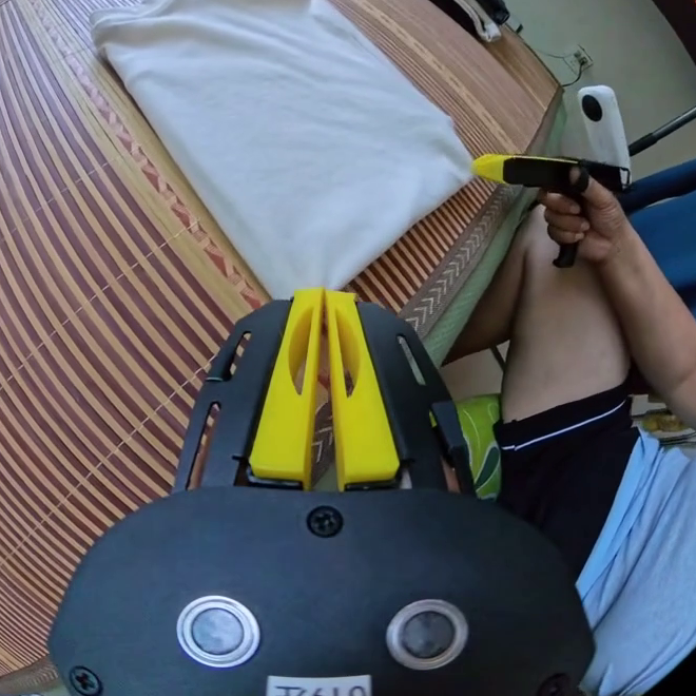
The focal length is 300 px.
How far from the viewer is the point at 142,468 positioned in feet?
0.499

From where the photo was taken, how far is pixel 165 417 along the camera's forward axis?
0.162 m

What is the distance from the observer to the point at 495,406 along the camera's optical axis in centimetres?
51.1

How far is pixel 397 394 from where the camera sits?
0.084 metres

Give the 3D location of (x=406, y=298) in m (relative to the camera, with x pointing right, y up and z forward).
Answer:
(0.053, 0.043, 0.260)

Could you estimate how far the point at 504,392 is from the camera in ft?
1.595

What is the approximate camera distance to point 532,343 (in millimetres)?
426

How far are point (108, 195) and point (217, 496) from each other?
20.5 cm

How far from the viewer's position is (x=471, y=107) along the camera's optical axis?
341 mm

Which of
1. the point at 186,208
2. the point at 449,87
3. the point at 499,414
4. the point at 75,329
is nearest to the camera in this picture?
the point at 75,329

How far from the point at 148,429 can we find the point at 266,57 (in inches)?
12.67

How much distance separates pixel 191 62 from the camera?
14.3 centimetres

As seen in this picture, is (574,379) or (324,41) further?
(574,379)

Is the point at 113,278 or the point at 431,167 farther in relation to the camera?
the point at 431,167

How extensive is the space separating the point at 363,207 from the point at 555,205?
0.234 m

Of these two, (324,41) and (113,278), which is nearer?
(113,278)

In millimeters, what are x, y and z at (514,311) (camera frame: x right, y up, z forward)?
(283, 51, 460)

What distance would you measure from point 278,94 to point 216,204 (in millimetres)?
122

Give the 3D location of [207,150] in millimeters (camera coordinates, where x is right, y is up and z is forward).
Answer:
(-98, 136, 161)

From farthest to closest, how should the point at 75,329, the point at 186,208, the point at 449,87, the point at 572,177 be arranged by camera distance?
the point at 449,87 → the point at 572,177 → the point at 186,208 → the point at 75,329

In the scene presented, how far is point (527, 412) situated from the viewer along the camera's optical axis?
1.438 ft

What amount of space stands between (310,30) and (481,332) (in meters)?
0.544

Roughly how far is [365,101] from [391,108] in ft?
0.099
